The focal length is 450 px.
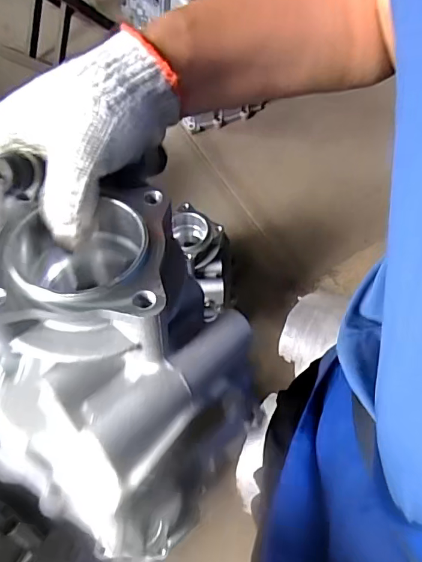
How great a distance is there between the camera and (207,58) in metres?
0.260

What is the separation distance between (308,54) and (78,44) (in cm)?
123.2

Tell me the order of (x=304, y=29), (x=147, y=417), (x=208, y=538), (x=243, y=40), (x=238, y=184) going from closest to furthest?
(x=147, y=417) → (x=243, y=40) → (x=304, y=29) → (x=208, y=538) → (x=238, y=184)

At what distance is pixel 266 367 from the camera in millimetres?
945

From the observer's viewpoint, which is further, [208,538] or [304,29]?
[208,538]

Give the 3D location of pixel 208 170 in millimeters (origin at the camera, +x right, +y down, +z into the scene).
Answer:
(-6, -251, 1061)

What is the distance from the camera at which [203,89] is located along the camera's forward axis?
0.911 ft

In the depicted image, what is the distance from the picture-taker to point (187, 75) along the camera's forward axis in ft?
0.859

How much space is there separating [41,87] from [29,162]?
4.3cm

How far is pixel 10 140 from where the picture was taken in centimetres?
23.7

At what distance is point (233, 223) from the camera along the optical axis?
1122 millimetres

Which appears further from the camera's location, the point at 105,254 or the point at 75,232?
the point at 105,254

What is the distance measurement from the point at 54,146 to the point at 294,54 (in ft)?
0.533

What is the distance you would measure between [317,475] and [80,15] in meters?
1.350

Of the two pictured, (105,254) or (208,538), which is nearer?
(105,254)

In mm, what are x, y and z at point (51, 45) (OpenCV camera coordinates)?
(-442, -647, 1303)

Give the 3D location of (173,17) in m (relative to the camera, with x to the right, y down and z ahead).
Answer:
(-0.020, -0.140, 0.255)

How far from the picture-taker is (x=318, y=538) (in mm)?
306

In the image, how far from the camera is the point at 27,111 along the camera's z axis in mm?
241

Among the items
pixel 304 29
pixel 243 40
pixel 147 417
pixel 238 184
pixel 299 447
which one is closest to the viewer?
pixel 147 417

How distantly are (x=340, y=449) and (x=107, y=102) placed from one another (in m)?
0.263

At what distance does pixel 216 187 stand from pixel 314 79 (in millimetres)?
767

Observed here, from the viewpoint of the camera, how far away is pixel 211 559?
81.3cm
